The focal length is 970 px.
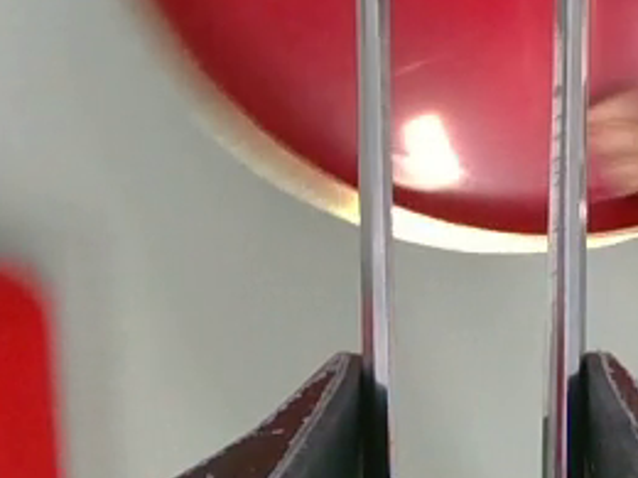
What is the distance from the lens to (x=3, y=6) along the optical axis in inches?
15.03

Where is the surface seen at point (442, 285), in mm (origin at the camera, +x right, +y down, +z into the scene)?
(46, 17, 354)

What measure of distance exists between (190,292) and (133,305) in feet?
0.078

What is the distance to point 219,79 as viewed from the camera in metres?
0.349

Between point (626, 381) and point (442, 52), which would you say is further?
point (442, 52)

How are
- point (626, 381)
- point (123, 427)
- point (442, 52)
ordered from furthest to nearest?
point (123, 427) → point (442, 52) → point (626, 381)

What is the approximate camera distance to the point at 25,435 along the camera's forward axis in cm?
38.9

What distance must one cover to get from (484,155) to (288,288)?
91 millimetres

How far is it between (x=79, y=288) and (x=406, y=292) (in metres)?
0.129

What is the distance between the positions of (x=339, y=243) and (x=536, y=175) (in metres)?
0.078

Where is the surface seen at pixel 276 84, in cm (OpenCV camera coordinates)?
(-1.4, -5.5, 35.3)

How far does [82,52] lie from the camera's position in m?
0.377

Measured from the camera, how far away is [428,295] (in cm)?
35.7

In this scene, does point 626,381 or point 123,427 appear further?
point 123,427

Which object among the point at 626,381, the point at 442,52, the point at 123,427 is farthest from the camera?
the point at 123,427

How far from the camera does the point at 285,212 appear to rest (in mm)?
366

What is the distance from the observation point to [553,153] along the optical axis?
32.6cm

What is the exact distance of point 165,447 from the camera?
39.8 cm

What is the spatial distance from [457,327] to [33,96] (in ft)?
0.595

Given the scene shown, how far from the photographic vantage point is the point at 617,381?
4.81 inches

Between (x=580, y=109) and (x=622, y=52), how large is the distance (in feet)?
0.080

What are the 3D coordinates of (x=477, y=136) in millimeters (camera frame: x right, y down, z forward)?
(56, -36, 337)
